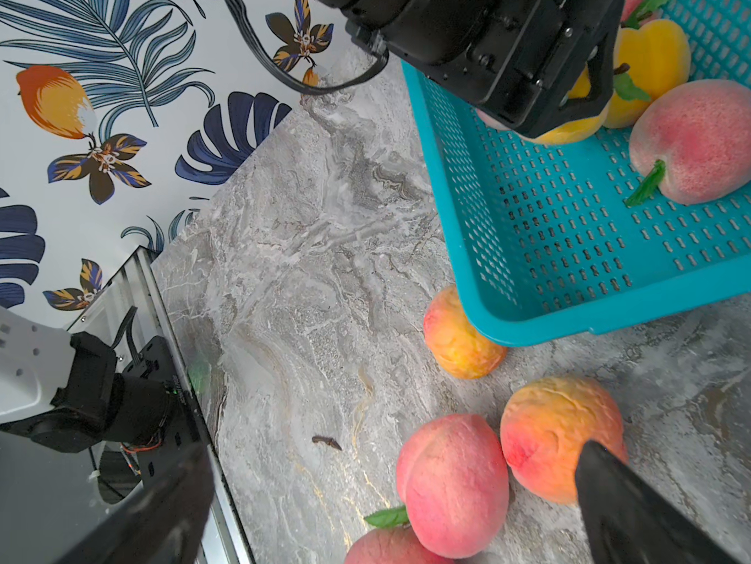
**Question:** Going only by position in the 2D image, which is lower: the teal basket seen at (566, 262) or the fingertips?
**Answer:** The fingertips

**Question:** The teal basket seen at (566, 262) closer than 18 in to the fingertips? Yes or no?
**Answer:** Yes

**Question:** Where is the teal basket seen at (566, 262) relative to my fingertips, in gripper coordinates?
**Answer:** Right: 5.6 in / down: 2.3 in / forward: 8.6 in

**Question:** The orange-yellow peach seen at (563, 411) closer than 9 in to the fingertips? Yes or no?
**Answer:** Yes

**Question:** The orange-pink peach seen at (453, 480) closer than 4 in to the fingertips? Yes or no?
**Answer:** No

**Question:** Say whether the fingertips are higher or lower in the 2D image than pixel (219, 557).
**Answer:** Higher

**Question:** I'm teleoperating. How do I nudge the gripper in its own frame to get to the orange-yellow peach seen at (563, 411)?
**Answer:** Right: 3.7 in / down: 3.3 in / forward: 3.6 in

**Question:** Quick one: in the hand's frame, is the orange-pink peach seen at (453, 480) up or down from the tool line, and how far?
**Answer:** Down: 4.7 in

